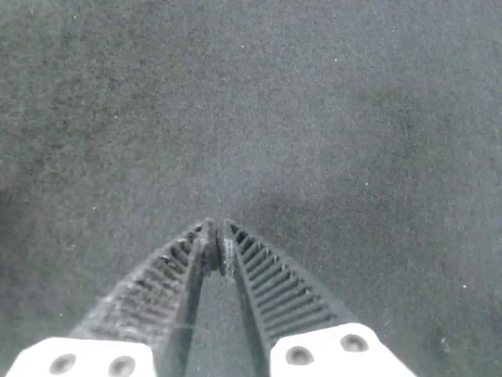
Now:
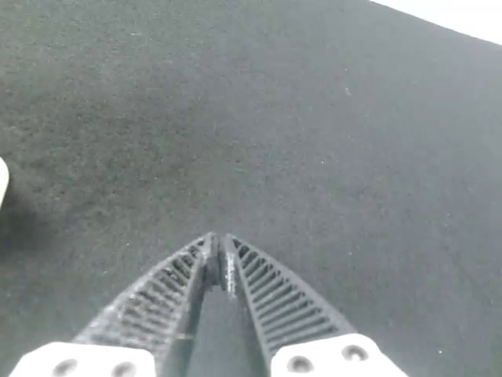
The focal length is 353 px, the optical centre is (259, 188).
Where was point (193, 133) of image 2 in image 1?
[163, 46]
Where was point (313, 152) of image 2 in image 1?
[323, 54]
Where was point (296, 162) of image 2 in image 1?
[300, 71]
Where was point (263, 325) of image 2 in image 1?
moved
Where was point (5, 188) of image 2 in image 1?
out of view
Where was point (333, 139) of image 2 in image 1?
[351, 31]
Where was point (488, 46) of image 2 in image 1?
out of view
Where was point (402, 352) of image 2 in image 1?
[420, 289]
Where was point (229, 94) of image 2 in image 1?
out of view
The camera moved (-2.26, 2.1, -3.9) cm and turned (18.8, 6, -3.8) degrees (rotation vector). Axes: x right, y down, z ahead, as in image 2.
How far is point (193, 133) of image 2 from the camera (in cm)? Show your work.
In image 1: (163, 46)
Lens distortion: small
Without the rotation = (163, 46) rotated by (-18.8, -6, 3.8) degrees = (136, 160)
Shift in x = 136 - 193 = -57 px
Pixels from centre = 136 - 259 = -123 px
Depth = (focal length × move right - pixels from centre × move ahead) / shift = (353 × (-2.26) - (-123) × (-3.9)) / (-57) = (-797.78 - 479.7) / (-57) = -1277.48 / (-57) = 22.4 cm
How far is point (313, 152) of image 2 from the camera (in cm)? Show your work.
In image 1: (323, 54)
Lens distortion: small
Without the rotation = (323, 54) rotated by (-18.8, -6, 3.8) degrees = (287, 180)
Shift in y = 180 - 152 = 28 px
Pixels from centre = 180 - 188 = -8 px
Depth = (focal length × move down - pixels from centre × move ahead) / shift = (353 × 2.1 - (-8) × (-3.9)) / 28 = (741.3 - 31.2) / 28 = 710.1 / 28 = 25.4 cm
